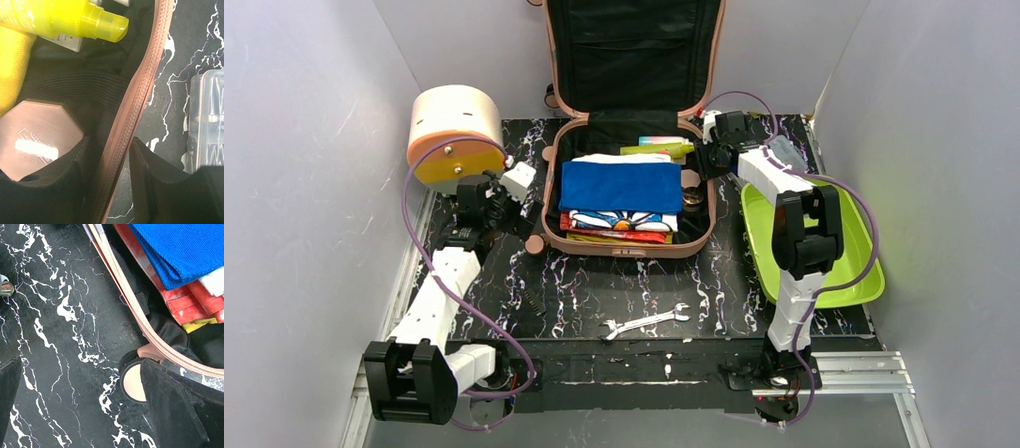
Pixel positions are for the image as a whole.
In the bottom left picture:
<question>For the next grasp on the pink wheel seen at <131, 382>, shift left or shift right?</question>
<answer>Right</answer>
<question>find the forward offset of the pink wheel seen at <131, 382> from the fingertips along the gripper's pointing direction</question>
<answer>27 mm</answer>
